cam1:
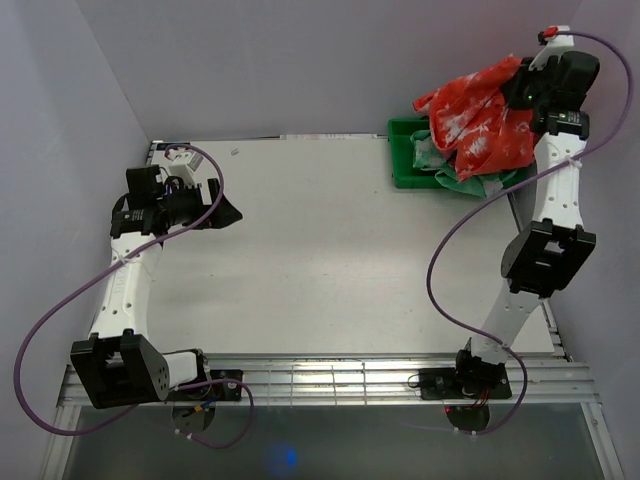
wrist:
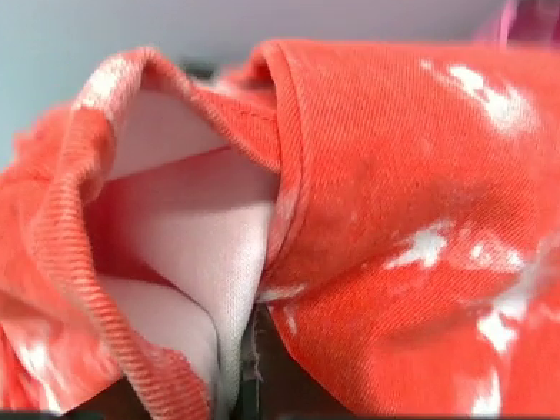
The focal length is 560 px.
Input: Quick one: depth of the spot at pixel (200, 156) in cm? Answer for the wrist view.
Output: 12.8 cm.
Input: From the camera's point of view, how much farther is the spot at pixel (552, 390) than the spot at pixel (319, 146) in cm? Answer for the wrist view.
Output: 3.3 cm.
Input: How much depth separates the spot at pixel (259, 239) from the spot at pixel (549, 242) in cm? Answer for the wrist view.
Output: 2.9 cm.
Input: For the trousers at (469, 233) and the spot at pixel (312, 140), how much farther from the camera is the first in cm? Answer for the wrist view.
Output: 2.1 cm.
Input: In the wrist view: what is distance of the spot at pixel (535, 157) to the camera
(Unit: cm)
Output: 14.9 cm.
